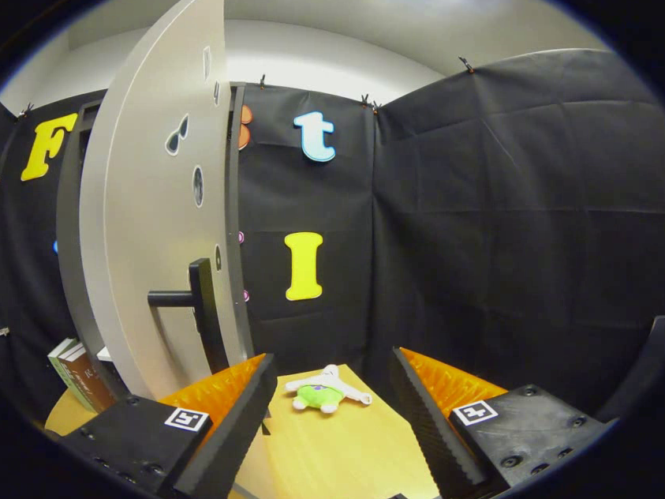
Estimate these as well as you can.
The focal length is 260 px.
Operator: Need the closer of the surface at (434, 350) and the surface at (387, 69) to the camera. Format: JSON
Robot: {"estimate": "surface at (434, 350)"}
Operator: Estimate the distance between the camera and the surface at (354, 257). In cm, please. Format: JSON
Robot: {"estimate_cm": 109.2}
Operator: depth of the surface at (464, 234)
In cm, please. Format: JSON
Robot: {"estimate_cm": 74.6}
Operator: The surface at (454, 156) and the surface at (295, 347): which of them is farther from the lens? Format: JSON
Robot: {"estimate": "surface at (295, 347)"}
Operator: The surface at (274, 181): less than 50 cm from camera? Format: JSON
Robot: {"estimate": false}
